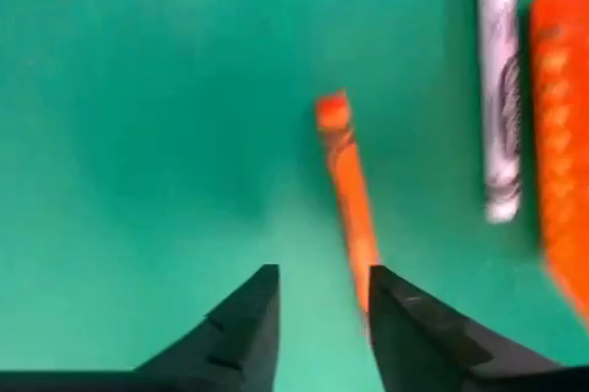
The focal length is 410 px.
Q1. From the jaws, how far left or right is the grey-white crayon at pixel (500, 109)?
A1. 4.8 centimetres to the right

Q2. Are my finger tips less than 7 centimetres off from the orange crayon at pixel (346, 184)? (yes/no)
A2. Yes

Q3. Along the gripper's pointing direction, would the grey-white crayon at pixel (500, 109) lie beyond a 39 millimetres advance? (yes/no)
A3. No

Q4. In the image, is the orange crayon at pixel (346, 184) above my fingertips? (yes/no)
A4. Yes

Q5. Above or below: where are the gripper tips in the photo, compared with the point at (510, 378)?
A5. Above

